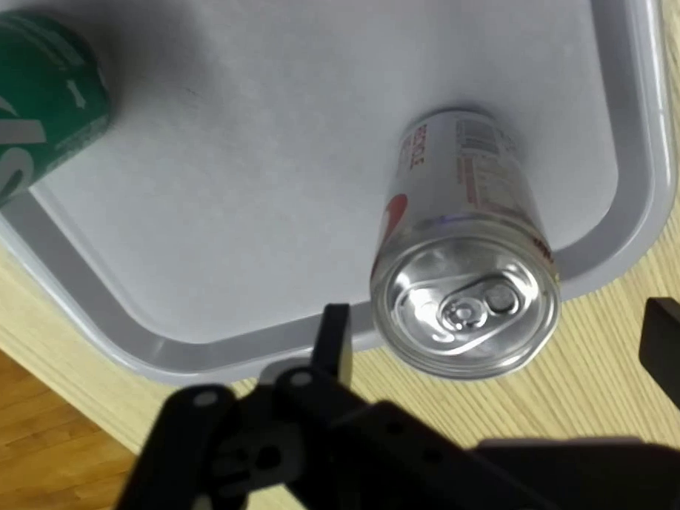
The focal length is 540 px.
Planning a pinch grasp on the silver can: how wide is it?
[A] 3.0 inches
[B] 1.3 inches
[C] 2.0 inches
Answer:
C
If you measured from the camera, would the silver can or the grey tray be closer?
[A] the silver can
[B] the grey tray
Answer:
A
